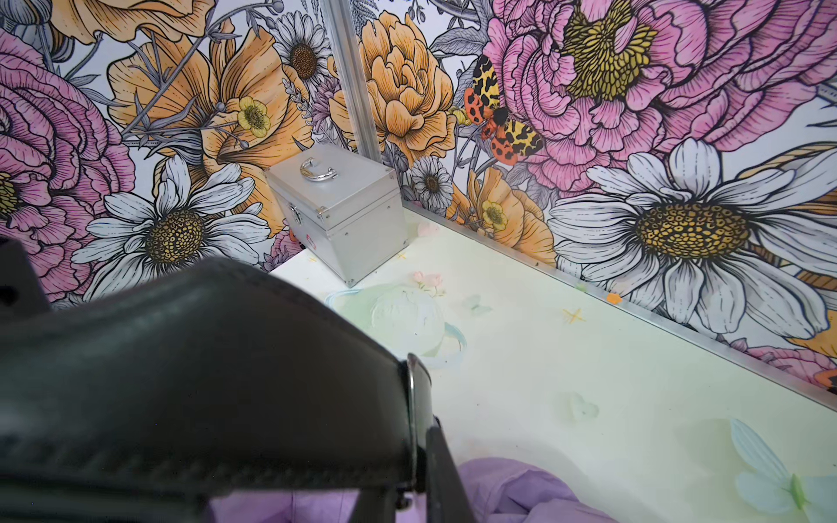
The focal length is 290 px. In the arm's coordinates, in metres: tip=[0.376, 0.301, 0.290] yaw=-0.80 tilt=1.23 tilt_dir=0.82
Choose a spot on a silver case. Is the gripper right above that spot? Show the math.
Silver case: pixel (344, 213)
Spot straight below the gripper: below the picture
Offset right in the picture ≈ -0.137 m
Offset up in the picture ≈ 0.364 m
Picture right, in the arm's axes = (cos(yaw), sin(yaw)) = (cos(-0.80), sin(-0.80)) = (0.697, -0.717)
Picture up, in the arm's axes = (-sin(yaw), cos(yaw)) = (0.717, 0.697)
Move = offset right × picture right + offset up × picture up = -0.137 × (0.697, -0.717) + 0.364 × (0.717, 0.697) = (0.165, 0.352) m
Target = tip + move = (0.376, 0.301) + (0.165, 0.352) = (0.541, 0.653) m
Length of the move = √(0.165² + 0.352²) = 0.389 m
Lined up (within 0.02 m)? 0.389 ≥ 0.02, so no
